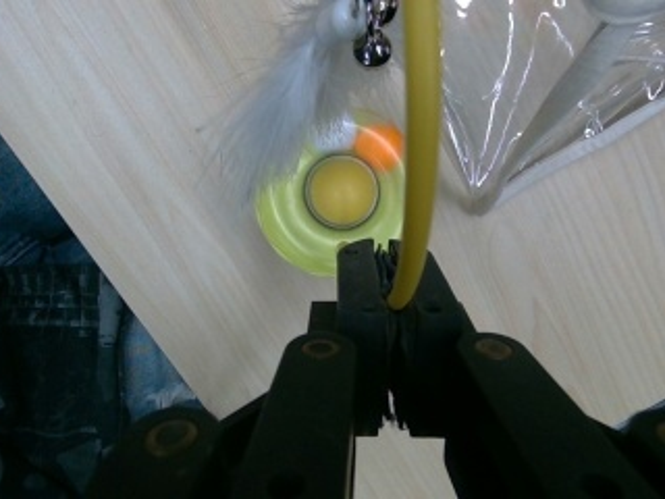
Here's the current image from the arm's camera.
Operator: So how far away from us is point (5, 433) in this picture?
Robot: 32.1 centimetres
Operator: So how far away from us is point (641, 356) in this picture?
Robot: 36.3 centimetres
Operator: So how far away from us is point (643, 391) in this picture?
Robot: 37.1 centimetres
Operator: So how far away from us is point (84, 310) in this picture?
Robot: 32.4 centimetres
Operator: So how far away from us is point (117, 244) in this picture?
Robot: 30.8 centimetres
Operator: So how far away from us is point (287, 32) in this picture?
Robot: 28.6 centimetres
